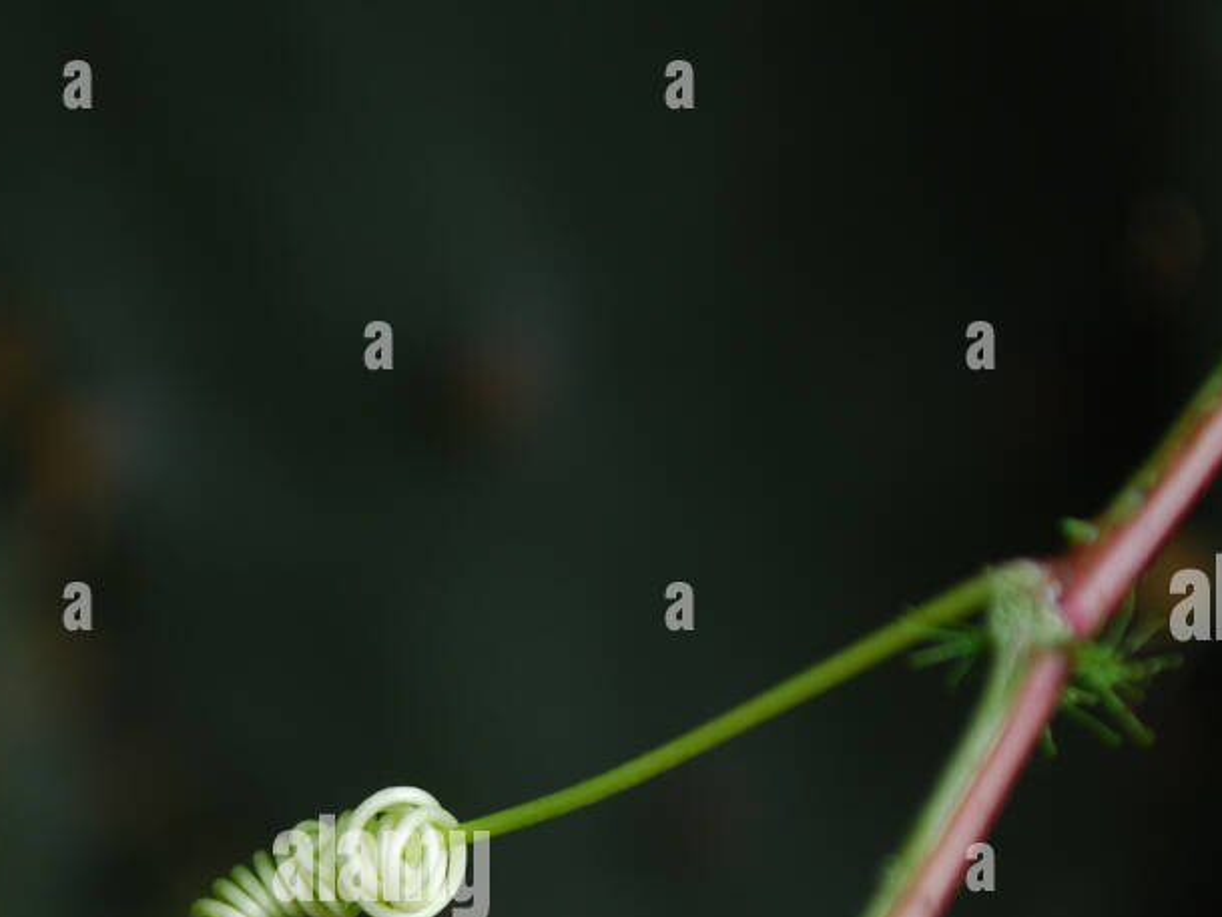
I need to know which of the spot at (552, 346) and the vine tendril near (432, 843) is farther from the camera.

The spot at (552, 346)

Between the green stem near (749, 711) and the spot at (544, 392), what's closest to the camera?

The green stem near (749, 711)

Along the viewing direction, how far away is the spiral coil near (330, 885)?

17.3 cm

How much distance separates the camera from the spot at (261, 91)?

25.8 cm

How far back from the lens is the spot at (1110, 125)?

26.0 cm

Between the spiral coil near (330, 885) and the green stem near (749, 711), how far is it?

2.4 cm

